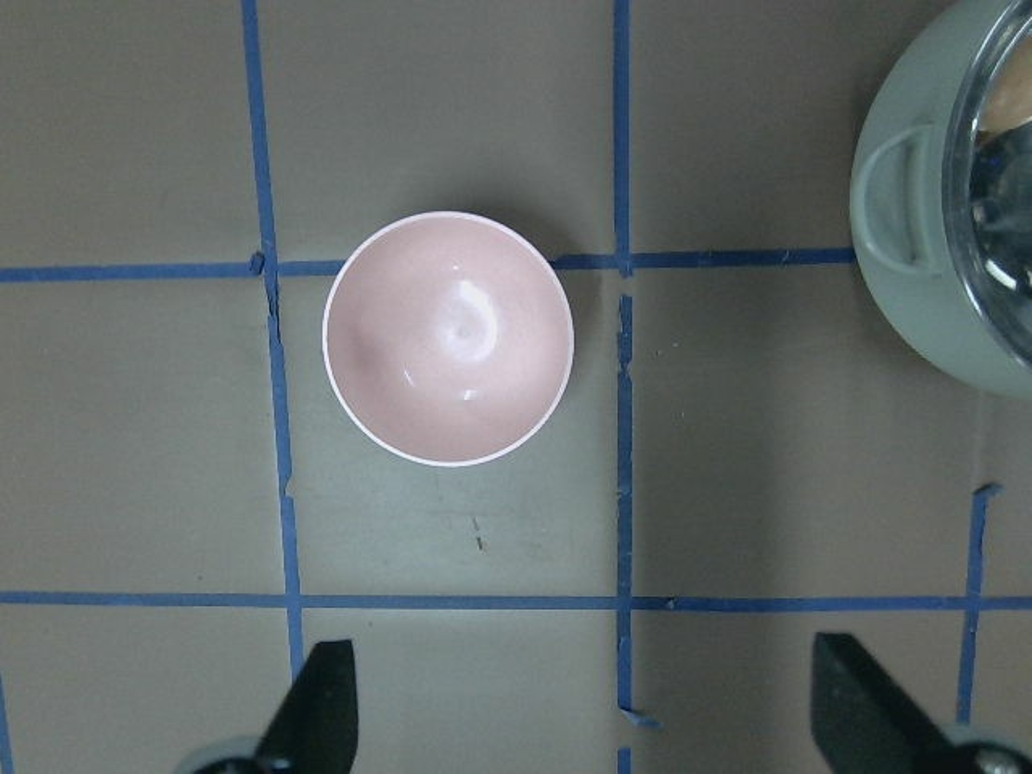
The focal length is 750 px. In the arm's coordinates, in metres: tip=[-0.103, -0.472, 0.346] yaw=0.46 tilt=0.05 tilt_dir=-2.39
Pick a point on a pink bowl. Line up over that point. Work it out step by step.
Pink bowl: at (449, 323)
Where the gripper would land: (569, 406)
Error right in the picture ~ -0.079 m
Error up in the picture ~ 0.058 m
Picture right, in the arm's axes = (cos(yaw), sin(yaw)) = (cos(0.46), sin(0.46)) = (0.896, 0.444)
Picture up, in the arm's axes = (-sin(yaw), cos(yaw)) = (-0.444, 0.896)
Move = error right * picture right + error up * picture up = -0.079 * (0.896, 0.444) + 0.058 * (-0.444, 0.896) = (-0.097, 0.017) m
New position = tip + move = (-0.103, -0.472) + (-0.097, 0.017) = (-0.200, -0.455) m
Distance to move = sqrt((-0.097)**2 + 0.017**2) = 0.098 m
Lined up before moving (within 0.02 m)? 0.098 >= 0.02, so no
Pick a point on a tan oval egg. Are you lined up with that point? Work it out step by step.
Tan oval egg: at (1008, 105)
Where the gripper would land: (569, 406)
Error right in the picture ~ 0.238 m
Error up in the picture ~ 0.172 m
Picture right, in the arm's axes = (cos(yaw), sin(yaw)) = (cos(0.46), sin(0.46)) = (0.896, 0.444)
Picture up, in the arm's axes = (-sin(yaw), cos(yaw)) = (-0.444, 0.896)
Move = error right * picture right + error up * picture up = 0.238 * (0.896, 0.444) + 0.172 * (-0.444, 0.896) = (0.137, 0.260) m
New position = tip + move = (-0.103, -0.472) + (0.137, 0.260) = (0.034, -0.212) m
Distance to move = sqrt(0.137**2 + 0.260**2) = 0.294 m
Lined up (within 0.02 m)? 0.294 >= 0.02, so no
